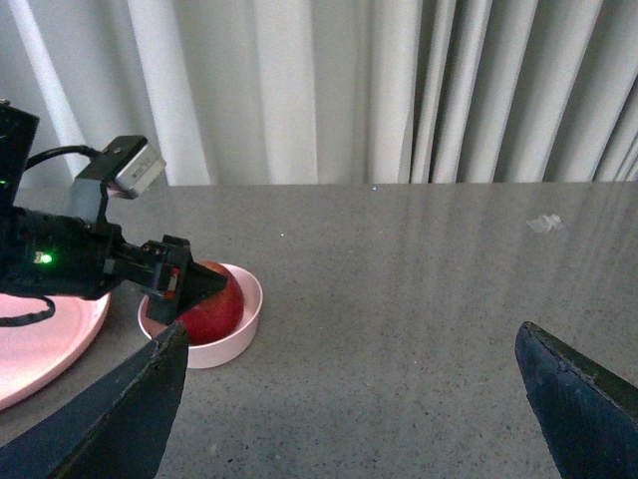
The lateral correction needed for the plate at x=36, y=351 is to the left.
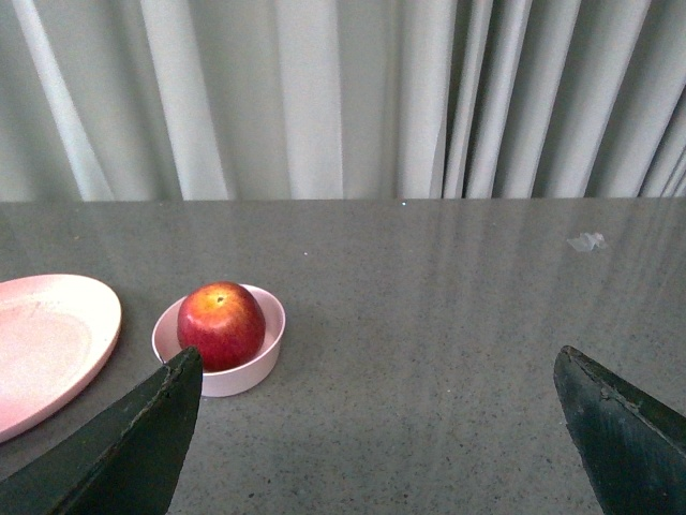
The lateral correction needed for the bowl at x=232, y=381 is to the left.
